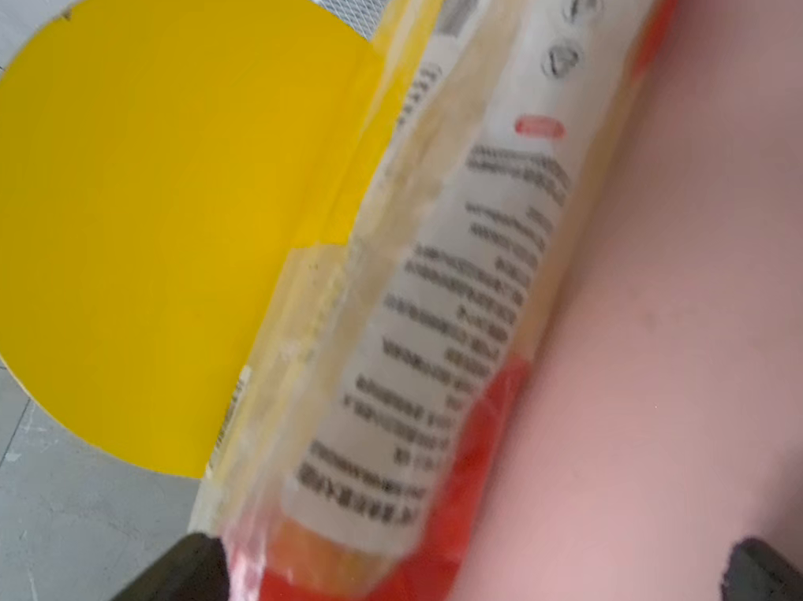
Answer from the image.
**Question:** vertical distance from gripper axis to the red-ended packet (tool frame)?
**Answer:** up: 0.076 m

**Question:** Moving forward 0.05 m along where it's aimed, does the hand stay short of the red-ended packet? (Y/N)
**Answer:** Y

**Question:** Operator question: is the red-ended packet to the gripper's left in this view? (Y/N)
**Answer:** N

